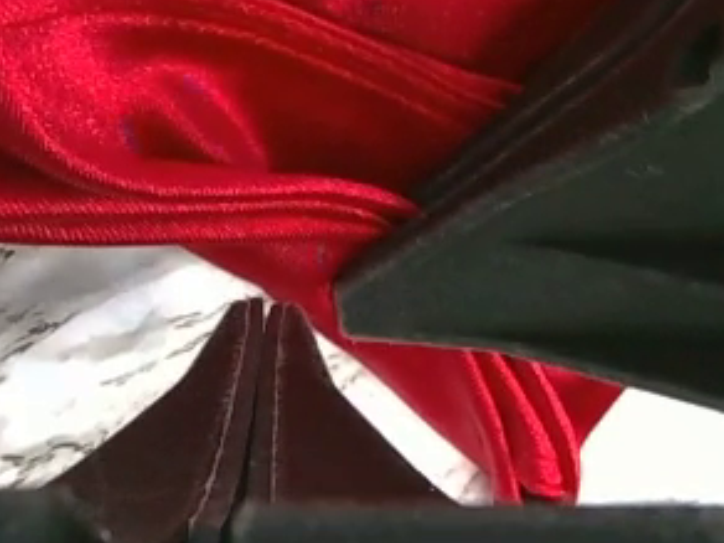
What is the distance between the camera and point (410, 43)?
0.563 ft

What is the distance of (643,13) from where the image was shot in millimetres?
142

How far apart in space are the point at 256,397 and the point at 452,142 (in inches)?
3.38

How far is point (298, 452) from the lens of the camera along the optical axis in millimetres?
89

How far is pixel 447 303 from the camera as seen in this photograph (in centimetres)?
17.0

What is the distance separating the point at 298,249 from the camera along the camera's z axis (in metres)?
0.170

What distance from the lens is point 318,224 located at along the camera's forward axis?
163 mm

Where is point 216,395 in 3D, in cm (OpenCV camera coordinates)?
(-1.6, 1.3, 10.5)

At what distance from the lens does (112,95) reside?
13.7 cm

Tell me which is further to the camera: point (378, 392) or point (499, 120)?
point (378, 392)

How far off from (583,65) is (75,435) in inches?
4.16

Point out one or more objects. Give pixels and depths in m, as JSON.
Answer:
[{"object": "cloth", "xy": [130, 95], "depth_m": 0.140}]

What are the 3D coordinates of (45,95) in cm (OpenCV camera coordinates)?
(-4.3, -2.4, 12.7)

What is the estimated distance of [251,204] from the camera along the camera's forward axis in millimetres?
151

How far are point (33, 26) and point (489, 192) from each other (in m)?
0.072

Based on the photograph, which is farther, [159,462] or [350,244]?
[350,244]

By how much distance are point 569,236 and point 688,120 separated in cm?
2.8

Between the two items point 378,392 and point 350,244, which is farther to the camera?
point 378,392
